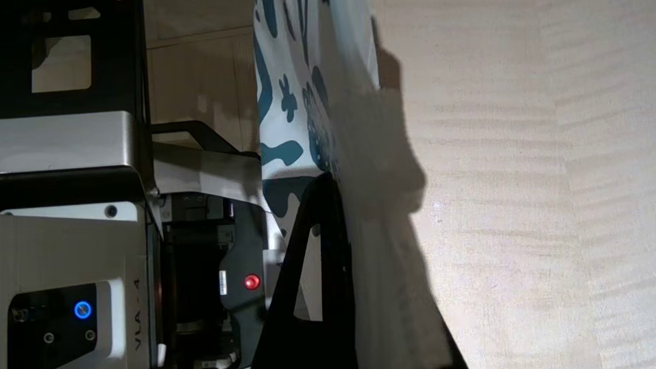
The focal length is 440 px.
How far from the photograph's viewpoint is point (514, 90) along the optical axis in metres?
0.26

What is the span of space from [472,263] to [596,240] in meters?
0.07

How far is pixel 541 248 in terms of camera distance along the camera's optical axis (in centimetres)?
24.5

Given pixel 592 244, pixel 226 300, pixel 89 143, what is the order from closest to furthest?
pixel 592 244
pixel 89 143
pixel 226 300

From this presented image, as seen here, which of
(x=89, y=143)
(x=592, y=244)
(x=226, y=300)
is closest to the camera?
(x=592, y=244)

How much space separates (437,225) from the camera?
248 mm

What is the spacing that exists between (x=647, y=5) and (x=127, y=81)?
1.303 ft

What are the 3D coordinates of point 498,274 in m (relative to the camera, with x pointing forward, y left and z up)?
(0.243, -0.092, -0.048)

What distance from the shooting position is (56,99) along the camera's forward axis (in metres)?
0.40

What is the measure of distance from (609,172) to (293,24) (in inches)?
8.27

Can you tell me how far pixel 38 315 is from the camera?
0.38 meters

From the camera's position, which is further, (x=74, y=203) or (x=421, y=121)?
(x=74, y=203)

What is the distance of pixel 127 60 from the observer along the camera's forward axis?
0.41 m

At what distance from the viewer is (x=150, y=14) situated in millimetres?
1112

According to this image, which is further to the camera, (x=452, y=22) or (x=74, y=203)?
(x=74, y=203)

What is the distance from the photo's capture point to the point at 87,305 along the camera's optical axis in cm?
39.4

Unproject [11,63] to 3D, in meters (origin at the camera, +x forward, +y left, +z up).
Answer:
(0.405, 0.301, 0.115)

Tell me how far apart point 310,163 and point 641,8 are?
0.25 metres

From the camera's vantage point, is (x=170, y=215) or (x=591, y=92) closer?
(x=591, y=92)

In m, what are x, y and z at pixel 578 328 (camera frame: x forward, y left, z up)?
(0.238, -0.133, -0.077)

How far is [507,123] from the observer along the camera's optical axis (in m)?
0.26

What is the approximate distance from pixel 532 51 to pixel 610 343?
0.17 meters

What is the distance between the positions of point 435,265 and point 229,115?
2.887 feet
